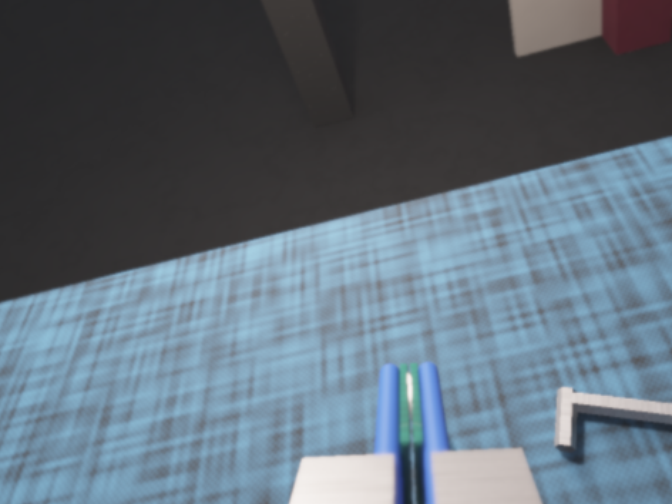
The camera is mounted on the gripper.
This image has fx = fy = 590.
In end-effector coordinates, the vertical delta from the gripper's pointing axis to the hex key at pixel column 621, row 409 is 55 mm down.
Moving straight along its axis, the tool tip reaches the level of the hex key at pixel column 621, row 409 after 92 mm.
Centering the tool tip on the hex key at pixel column 621, row 409 calls for a sideways translation of 84 mm right.
Along the camera's viewing axis, point column 120, row 383 is 295 mm out.
